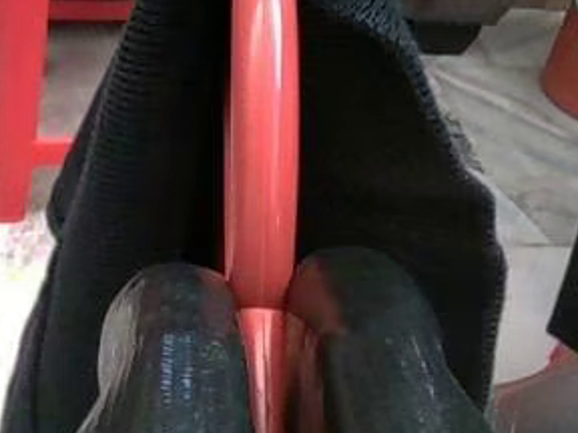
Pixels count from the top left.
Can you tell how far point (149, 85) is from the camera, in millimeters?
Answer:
109
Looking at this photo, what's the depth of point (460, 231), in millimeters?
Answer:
124
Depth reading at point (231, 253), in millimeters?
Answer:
99
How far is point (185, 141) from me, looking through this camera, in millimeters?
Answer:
113
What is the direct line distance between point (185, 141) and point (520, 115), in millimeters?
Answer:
1387
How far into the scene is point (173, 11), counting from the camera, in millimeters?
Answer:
105
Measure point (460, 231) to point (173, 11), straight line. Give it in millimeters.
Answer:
53
